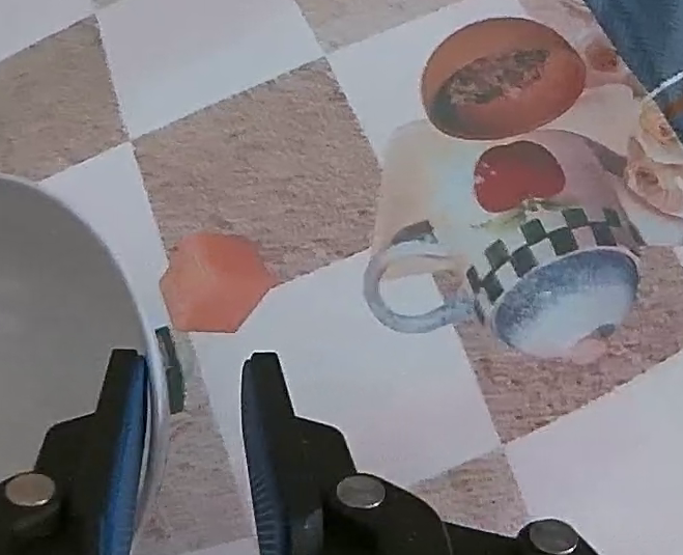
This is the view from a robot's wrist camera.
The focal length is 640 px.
pixel (8,493) depth (from camera) (centimeters): 7
pixel (678,257) camera distance (centimeters): 16
pixel (231,102) depth value (centimeters): 19
